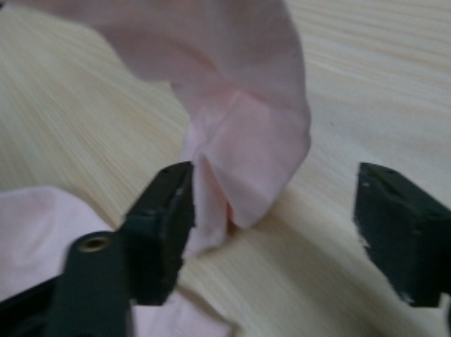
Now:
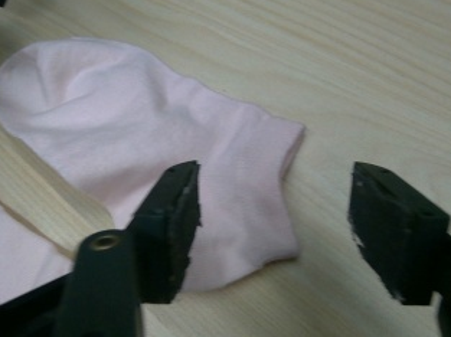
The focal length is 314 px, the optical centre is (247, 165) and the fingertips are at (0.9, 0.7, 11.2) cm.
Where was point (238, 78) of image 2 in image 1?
[346, 109]
